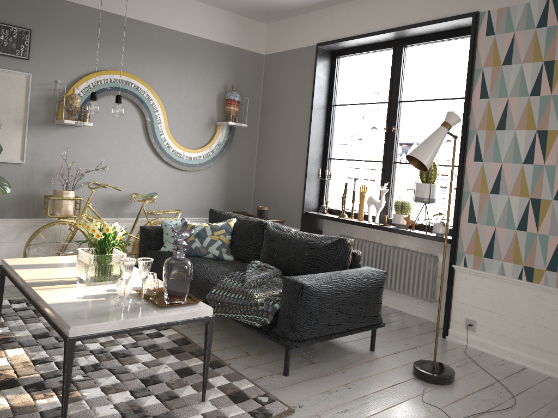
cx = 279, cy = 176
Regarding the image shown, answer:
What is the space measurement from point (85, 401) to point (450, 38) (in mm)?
3862

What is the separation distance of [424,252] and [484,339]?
0.96m

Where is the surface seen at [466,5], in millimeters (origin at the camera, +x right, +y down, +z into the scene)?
(1525, -1394, 3928)

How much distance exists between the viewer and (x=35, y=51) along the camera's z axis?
432 centimetres

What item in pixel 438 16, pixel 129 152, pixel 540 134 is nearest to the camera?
pixel 540 134

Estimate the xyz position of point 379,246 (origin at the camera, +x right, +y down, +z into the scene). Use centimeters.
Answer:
(98, 69, 469)

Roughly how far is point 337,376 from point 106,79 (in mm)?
3453

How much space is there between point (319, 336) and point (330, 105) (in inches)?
115

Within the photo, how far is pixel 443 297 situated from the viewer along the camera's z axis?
13.9 ft

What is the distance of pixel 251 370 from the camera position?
2947 millimetres

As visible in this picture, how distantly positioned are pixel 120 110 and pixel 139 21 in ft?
8.09

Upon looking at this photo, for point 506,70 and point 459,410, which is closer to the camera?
point 459,410

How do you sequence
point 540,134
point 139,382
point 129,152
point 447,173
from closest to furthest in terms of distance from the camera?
point 139,382 < point 540,134 < point 129,152 < point 447,173

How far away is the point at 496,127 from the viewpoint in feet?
12.1

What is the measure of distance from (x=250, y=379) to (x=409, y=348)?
4.49 ft

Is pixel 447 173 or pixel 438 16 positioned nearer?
pixel 438 16

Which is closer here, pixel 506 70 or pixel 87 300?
pixel 87 300

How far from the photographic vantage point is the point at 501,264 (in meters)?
3.60

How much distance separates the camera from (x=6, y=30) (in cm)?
414

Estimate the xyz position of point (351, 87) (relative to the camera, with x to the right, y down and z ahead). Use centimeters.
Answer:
(692, -852, 4621)

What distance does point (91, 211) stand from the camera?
454 cm

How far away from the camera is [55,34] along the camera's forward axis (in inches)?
174

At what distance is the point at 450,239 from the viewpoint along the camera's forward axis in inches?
154
